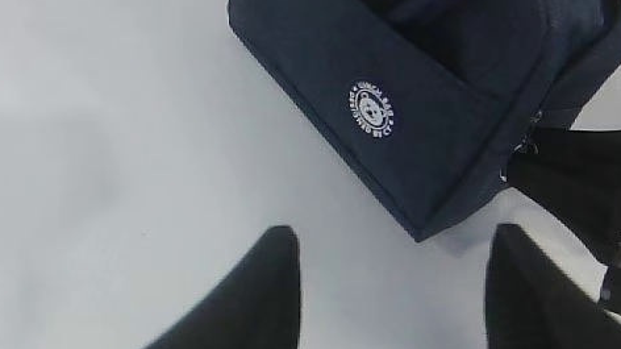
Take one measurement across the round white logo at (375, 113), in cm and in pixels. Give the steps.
Actual size: about 3.3 cm
Endpoints: (351, 89), (391, 129)
Size in the image = sqrt((391 - 351)^2 + (129 - 89)^2) = 57 px
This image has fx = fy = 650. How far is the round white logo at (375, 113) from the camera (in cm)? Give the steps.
Depth = focal length * actual size / size in the image = 650 * 3.3 / 57 = 37.6 cm
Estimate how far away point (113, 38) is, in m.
0.43
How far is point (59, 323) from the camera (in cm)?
32.7
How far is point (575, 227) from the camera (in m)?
0.29
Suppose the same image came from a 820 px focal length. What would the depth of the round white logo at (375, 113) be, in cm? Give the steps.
Depth = focal length * actual size / size in the image = 820 * 3.3 / 57 = 47.5 cm
